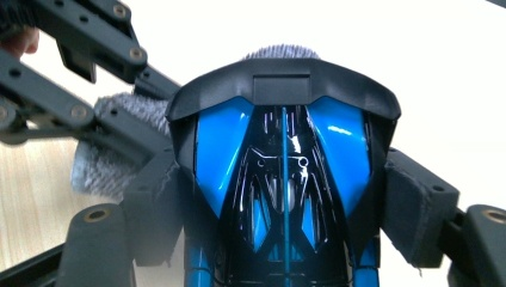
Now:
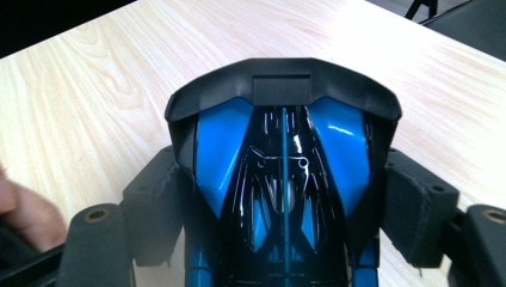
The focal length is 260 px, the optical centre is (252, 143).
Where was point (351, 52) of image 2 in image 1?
[387, 17]
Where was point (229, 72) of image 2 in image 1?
on the gripper
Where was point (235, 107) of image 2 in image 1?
moved
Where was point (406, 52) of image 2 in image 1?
[448, 19]
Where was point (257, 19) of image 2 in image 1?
out of view
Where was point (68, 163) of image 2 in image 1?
hidden
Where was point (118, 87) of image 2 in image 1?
hidden
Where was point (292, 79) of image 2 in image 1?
moved
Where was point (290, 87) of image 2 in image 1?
moved
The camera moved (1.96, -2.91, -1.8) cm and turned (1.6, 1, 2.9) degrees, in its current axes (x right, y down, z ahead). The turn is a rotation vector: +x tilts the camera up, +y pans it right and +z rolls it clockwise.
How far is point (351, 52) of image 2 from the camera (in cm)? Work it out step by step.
Match in image 1: (387, 17)
Lens distortion: small
Corrected for the turn = (387, 17) rotated by (-1.6, -1, -2.9) degrees = (373, 21)
Disparity in y = 21 - 52 = -31 px
Pixels from centre = 21 - 143 = -122 px
Depth = (focal length * move down - pixels from centre * move ahead) / disparity = (260 * (-2.91) - (-122) * (-1.8)) / (-31) = (-756.6 - 219.6) / (-31) = -976.2 / (-31) = 31.5 cm
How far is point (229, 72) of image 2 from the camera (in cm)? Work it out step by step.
Match in image 1: it moves with the camera, so can't triangulate
Depth by eye ≈ 7.5 cm
